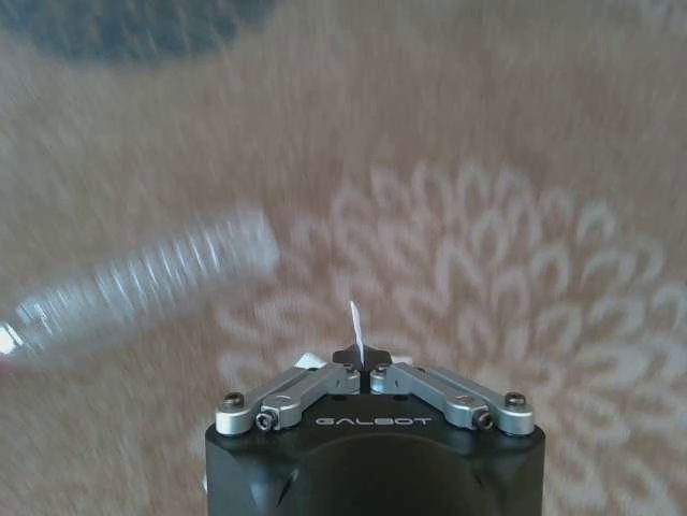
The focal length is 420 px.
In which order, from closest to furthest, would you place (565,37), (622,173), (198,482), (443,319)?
(198,482)
(443,319)
(622,173)
(565,37)

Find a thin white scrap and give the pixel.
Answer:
(355, 323)

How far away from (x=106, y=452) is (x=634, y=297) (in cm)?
45.1

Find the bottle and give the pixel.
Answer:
[140,285]

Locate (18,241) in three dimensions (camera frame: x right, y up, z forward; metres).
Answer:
(-0.273, 0.016, 0.355)

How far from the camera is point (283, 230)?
379 mm

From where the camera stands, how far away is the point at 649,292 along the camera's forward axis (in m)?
0.378

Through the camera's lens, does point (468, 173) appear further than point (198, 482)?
Yes

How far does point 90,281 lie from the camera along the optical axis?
34.5 cm

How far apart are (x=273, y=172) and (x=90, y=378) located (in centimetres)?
23.3

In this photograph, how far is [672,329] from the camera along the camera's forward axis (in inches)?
14.38

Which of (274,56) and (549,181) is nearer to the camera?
(549,181)

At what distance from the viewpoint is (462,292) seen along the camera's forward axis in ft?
1.174

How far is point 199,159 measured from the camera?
406 millimetres

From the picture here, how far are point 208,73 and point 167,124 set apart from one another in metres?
0.080

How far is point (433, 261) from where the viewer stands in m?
0.371

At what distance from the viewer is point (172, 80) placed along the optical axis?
0.445 metres

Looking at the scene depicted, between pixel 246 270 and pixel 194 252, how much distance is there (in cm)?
4.8

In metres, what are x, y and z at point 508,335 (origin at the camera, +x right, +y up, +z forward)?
(0.140, -0.062, 0.344)
